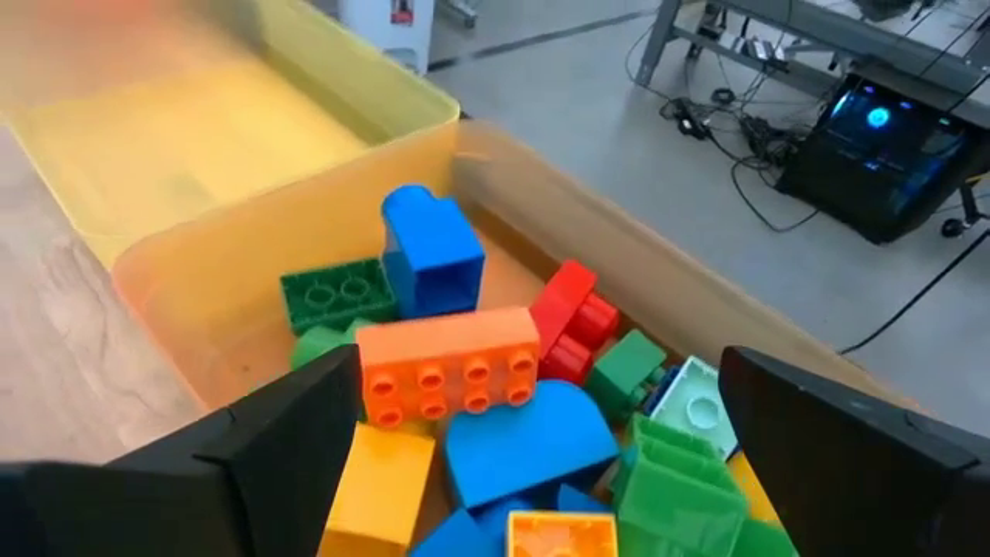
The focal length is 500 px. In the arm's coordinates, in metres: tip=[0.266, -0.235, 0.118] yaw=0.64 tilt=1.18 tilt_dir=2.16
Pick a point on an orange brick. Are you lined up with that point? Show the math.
Orange brick: at (449, 364)
Where the gripper would land if lowered straight down: (494, 525)
Error right in the image ≈ -0.021 m
Error up in the image ≈ 0.041 m
Image right, in the arm's axes = (cos(yaw), sin(yaw)) = (cos(0.64), sin(0.64)) = (0.802, 0.597)
Image up, in the arm's axes = (-sin(yaw), cos(yaw)) = (-0.597, 0.802)
Move = error right × image right + error up × image up = -0.021 × (0.802, 0.597) + 0.041 × (-0.597, 0.802) = (-0.041, 0.020) m
Target = tip + move = (0.266, -0.235) + (-0.041, 0.020) = (0.225, -0.215) m
Distance to move = √((-0.041)² + 0.020²) = 0.046 m
Lined up (within 0.02 m)? 0.046 ≥ 0.02, so no
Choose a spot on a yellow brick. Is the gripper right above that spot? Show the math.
Yellow brick: at (387, 471)
Where the gripper would land if lowered straight down: (494, 525)
Error right in the image ≈ -0.039 m
Error up in the image ≈ 0.015 m
Image right, in the arm's axes = (cos(yaw), sin(yaw)) = (cos(0.64), sin(0.64)) = (0.802, 0.597)
Image up, in the arm's axes = (-sin(yaw), cos(yaw)) = (-0.597, 0.802)
Move = error right × image right + error up × image up = -0.039 × (0.802, 0.597) + 0.015 × (-0.597, 0.802) = (-0.040, -0.011) m
Target = tip + move = (0.266, -0.235) + (-0.040, -0.011) = (0.226, -0.246) m
Distance to move = √((-0.040)² + (-0.011)²) = 0.041 m
Lined up (within 0.02 m)? 0.041 ≥ 0.02, so no
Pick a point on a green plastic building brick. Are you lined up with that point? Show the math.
Green plastic building brick: at (627, 372)
Where the gripper would land if lowered straight down: (494, 525)
Error right in the image ≈ 0.058 m
Error up in the image ≈ 0.068 m
Image right, in the arm's axes = (cos(yaw), sin(yaw)) = (cos(0.64), sin(0.64)) = (0.802, 0.597)
Image up, in the arm's axes = (-sin(yaw), cos(yaw)) = (-0.597, 0.802)
Move = error right × image right + error up × image up = 0.058 × (0.802, 0.597) + 0.068 × (-0.597, 0.802) = (0.006, 0.089) m
Target = tip + move = (0.266, -0.235) + (0.006, 0.089) = (0.272, -0.146) m
Distance to move = √(0.006² + 0.089²) = 0.089 m
Lined up (within 0.02 m)? 0.089 ≥ 0.02, so no
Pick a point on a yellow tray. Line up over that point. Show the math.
Yellow tray: at (183, 102)
Where the gripper would land if lowered straight down: (494, 525)
Error right in the image ≈ -0.227 m
Error up in the image ≈ 0.278 m
Image right, in the arm's axes = (cos(yaw), sin(yaw)) = (cos(0.64), sin(0.64)) = (0.802, 0.597)
Image up, in the arm's axes = (-sin(yaw), cos(yaw)) = (-0.597, 0.802)
Move = error right × image right + error up × image up = -0.227 × (0.802, 0.597) + 0.278 × (-0.597, 0.802) = (-0.348, 0.087) m
Target = tip + move = (0.266, -0.235) + (-0.348, 0.087) = (-0.082, -0.148) m
Distance to move = √((-0.348)² + 0.087²) = 0.359 m
Already lined up (within 0.02 m)? 0.359 ≥ 0.02, so no
